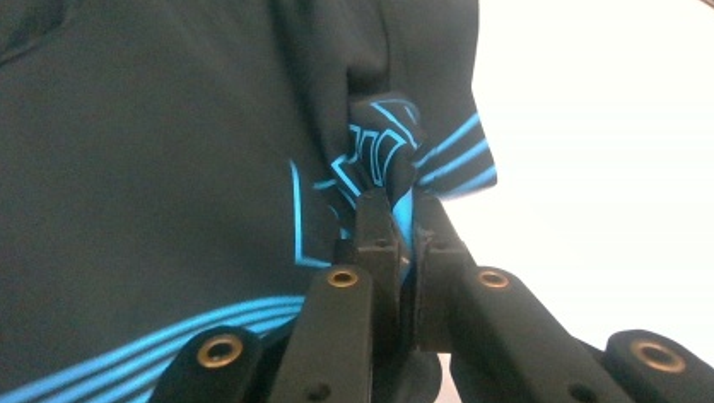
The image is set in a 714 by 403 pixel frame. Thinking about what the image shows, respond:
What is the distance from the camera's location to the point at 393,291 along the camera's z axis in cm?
8.0

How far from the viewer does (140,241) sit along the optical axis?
138 millimetres

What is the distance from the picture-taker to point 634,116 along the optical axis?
0.738 feet

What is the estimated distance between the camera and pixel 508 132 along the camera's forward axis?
20.2 cm

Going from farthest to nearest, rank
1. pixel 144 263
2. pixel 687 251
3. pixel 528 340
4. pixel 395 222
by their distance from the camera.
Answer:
pixel 687 251 → pixel 144 263 → pixel 395 222 → pixel 528 340

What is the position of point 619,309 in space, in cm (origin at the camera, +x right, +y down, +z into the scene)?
(11.9, 4.9, 16.7)

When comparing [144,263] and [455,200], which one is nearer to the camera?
[144,263]

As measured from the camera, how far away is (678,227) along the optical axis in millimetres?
193

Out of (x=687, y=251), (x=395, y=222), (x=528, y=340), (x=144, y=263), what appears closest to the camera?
(x=528, y=340)

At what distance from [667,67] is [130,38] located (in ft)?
1.09

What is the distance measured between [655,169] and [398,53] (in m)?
0.16

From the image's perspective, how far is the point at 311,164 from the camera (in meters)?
0.17

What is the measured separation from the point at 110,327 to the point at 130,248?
29 mm

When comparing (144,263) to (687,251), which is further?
(687,251)

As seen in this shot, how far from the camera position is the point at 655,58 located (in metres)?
0.26

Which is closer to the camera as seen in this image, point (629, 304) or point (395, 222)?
point (395, 222)

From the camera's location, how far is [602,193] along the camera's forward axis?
0.638 ft

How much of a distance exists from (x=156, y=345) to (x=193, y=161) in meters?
0.08

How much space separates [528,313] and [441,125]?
11.7 centimetres

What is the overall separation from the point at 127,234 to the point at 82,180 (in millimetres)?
33

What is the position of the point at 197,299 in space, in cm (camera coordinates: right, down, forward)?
(-5.7, 3.5, 13.1)

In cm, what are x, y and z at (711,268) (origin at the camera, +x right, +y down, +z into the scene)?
(17.8, 3.4, 18.5)

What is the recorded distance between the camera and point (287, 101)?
173 millimetres
